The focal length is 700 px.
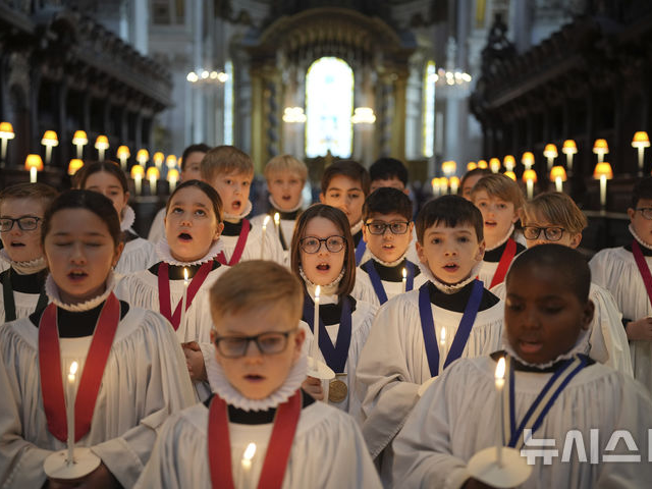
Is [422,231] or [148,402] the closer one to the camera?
[148,402]

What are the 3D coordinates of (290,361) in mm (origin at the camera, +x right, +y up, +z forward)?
(-106, -351, 2097)

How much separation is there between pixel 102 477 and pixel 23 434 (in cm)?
41

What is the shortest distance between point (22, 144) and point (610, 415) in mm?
12677

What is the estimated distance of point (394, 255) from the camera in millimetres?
4395

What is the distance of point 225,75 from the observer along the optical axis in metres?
24.7

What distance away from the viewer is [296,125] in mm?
31886

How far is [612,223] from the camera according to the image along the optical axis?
26.3 feet

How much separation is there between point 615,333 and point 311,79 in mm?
29608

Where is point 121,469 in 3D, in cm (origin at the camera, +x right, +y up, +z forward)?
(-72, -80, 247)

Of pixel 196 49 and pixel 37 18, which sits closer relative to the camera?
pixel 37 18

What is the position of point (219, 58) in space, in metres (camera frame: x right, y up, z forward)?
(-4.48, 7.82, 29.28)

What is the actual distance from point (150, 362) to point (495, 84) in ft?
60.4

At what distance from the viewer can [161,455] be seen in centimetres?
212

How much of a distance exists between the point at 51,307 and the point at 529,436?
1.78 meters

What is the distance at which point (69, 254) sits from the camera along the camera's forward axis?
2521 millimetres

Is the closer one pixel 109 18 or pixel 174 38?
pixel 109 18

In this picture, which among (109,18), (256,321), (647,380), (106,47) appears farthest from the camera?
(109,18)

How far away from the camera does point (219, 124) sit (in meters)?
28.9

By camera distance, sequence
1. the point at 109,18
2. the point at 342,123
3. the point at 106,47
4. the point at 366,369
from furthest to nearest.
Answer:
the point at 342,123 > the point at 109,18 > the point at 106,47 > the point at 366,369

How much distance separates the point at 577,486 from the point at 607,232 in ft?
20.7

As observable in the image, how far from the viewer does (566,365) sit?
2.30 meters

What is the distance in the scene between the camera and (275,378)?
6.73 ft
